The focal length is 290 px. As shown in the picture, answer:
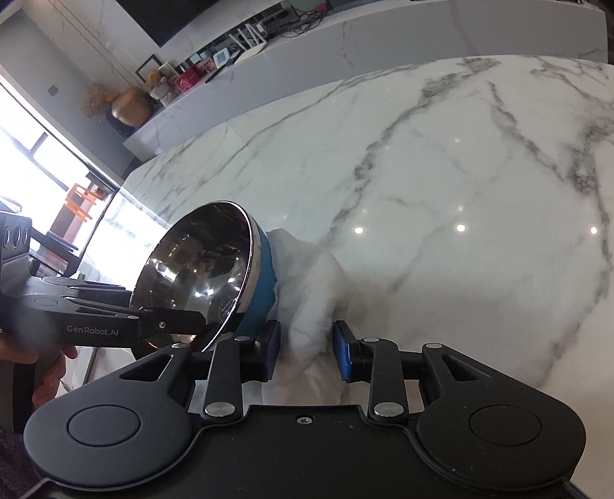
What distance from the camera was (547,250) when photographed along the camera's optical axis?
0.445ft

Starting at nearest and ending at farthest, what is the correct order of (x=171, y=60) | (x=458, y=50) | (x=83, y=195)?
(x=458, y=50)
(x=171, y=60)
(x=83, y=195)

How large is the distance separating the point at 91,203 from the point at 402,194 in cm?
332.0

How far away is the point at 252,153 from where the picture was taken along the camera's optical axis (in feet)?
1.195

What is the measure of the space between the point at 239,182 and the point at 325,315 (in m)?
0.262

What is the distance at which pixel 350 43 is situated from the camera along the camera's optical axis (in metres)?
1.011

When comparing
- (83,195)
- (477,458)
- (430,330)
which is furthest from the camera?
(83,195)

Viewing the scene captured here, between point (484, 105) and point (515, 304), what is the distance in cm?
20.4

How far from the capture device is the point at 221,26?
1222 millimetres

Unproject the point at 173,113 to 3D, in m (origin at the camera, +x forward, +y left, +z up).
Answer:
(1.648, 0.907, 0.999)

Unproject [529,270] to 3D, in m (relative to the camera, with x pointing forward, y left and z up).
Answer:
(0.138, -0.138, -0.008)

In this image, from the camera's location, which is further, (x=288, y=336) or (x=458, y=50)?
(x=458, y=50)

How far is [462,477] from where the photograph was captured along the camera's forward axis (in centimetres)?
3.3

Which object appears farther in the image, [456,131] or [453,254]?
[456,131]

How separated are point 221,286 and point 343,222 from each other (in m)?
0.108

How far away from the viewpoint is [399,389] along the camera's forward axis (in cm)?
6.4

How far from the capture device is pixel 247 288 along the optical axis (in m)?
0.130

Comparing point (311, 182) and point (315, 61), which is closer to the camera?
point (311, 182)

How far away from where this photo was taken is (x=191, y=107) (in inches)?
61.91

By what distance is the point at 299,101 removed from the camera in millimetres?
387

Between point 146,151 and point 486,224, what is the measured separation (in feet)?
8.594

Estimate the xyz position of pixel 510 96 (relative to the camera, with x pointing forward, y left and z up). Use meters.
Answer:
(0.204, -0.212, 0.168)

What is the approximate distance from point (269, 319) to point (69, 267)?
2.647m
